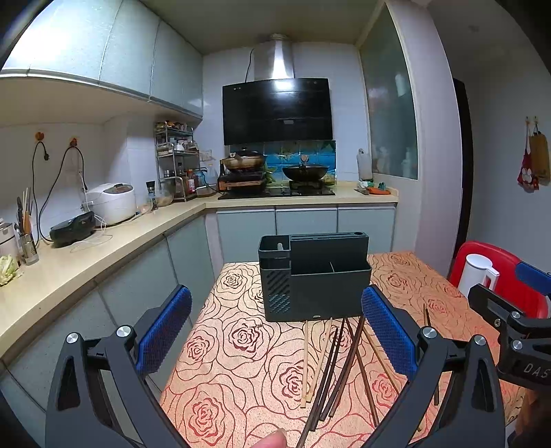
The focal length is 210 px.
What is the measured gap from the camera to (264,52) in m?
1.328

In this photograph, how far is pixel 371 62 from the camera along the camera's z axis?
3.707ft

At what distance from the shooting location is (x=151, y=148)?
47.96 inches

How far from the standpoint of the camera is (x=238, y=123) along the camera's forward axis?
1.510m

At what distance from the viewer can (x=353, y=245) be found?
397 millimetres

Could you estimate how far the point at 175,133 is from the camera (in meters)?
1.353

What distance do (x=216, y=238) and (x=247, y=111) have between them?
100.0 centimetres

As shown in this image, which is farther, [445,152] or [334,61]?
[334,61]

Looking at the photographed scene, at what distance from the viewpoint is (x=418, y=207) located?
0.899 meters

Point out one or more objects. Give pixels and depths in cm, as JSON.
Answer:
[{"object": "L-shaped counter", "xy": [103, 248], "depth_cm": 55.6}, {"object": "rose-patterned table", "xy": [241, 372], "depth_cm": 28.6}, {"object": "dark utensil holder", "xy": [314, 276], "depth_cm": 37.1}, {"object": "rice cooker", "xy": [110, 203], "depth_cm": 81.8}]

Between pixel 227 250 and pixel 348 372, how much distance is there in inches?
46.24

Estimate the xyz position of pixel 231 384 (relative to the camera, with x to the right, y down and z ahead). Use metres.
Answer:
(-0.067, 0.243, 0.261)

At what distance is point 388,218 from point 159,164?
1.605 m

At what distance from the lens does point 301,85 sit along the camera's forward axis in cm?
137.2

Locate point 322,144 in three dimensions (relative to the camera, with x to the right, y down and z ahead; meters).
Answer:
(0.391, -0.691, 1.617)

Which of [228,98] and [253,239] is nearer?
[253,239]

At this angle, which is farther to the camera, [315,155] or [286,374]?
[315,155]

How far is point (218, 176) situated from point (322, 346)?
5.404ft
